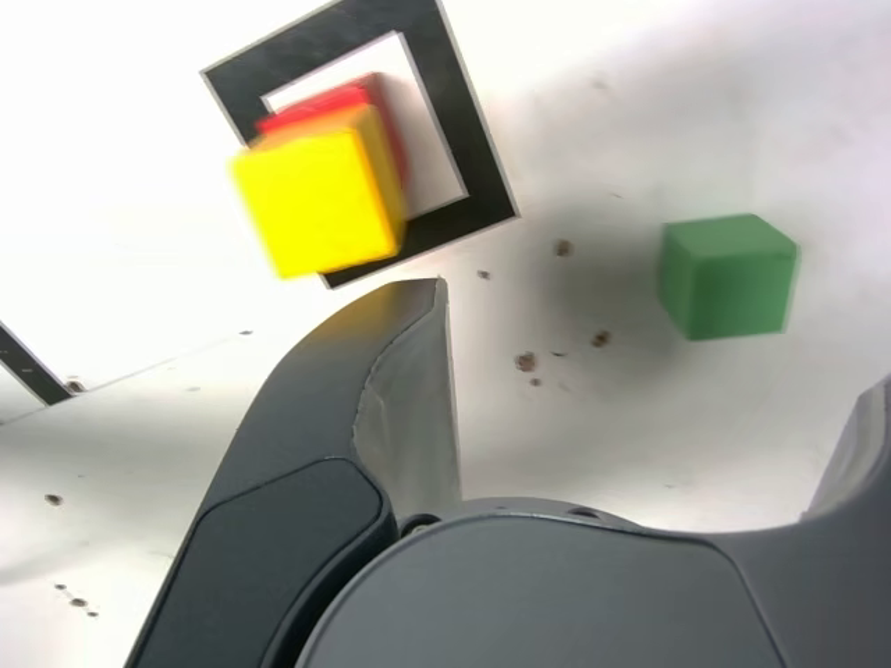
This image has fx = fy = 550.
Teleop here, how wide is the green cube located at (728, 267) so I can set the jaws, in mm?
About 53 mm.
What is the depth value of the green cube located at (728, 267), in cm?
About 21.1 cm.
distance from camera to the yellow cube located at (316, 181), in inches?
About 6.1 in.
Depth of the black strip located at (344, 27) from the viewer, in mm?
About 207 mm.
